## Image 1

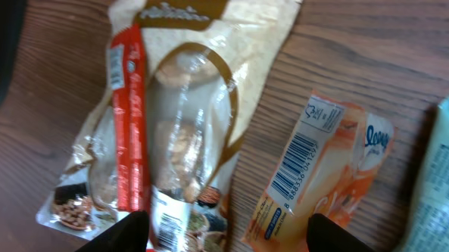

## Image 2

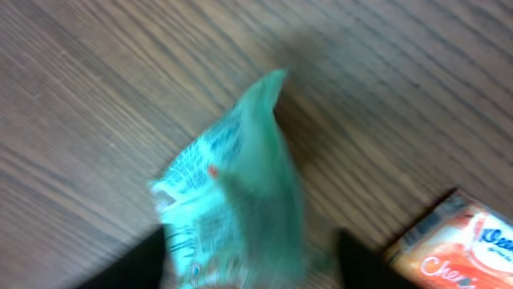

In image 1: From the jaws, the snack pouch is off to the right as seen in the photo.
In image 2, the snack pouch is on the right.
